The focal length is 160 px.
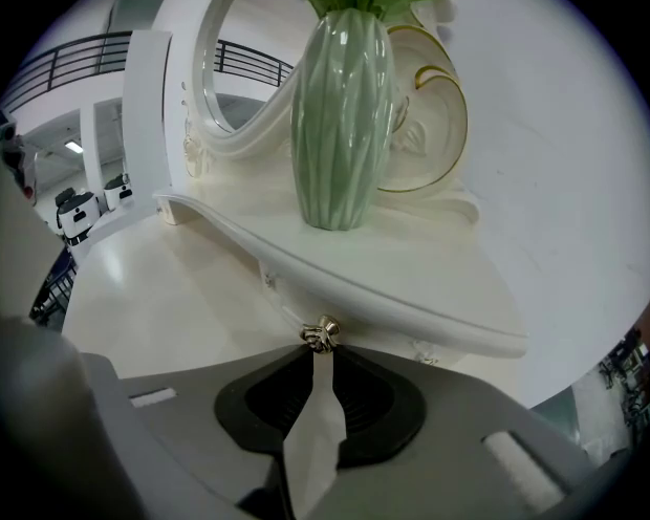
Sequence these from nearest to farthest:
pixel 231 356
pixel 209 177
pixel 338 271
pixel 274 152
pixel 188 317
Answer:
pixel 338 271
pixel 231 356
pixel 188 317
pixel 274 152
pixel 209 177

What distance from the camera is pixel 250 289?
171 mm

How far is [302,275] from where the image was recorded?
7.3 centimetres

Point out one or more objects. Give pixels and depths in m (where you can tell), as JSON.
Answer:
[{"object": "gold-rimmed dish", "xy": [435, 118]}, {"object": "green vase", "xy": [342, 118], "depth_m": 0.056}, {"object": "metal knob", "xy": [320, 334], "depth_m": 0.102}]

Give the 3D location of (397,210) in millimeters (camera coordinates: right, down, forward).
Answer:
(71, -49, 143)

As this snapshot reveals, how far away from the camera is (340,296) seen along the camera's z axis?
0.220ft

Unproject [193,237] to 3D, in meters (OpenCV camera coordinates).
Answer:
(-0.269, -0.048, 0.267)

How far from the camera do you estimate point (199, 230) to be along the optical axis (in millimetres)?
290

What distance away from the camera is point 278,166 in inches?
7.92

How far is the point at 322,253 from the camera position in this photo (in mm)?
71

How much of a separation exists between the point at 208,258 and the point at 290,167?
0.608 ft

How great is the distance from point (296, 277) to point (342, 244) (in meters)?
0.028

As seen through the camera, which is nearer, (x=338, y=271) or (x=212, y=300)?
(x=338, y=271)

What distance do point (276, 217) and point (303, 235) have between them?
3.5cm

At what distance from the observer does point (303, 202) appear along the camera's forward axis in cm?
8.9

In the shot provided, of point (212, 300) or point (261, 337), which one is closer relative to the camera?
point (261, 337)

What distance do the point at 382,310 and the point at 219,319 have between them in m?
0.159

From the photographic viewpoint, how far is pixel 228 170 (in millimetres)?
270
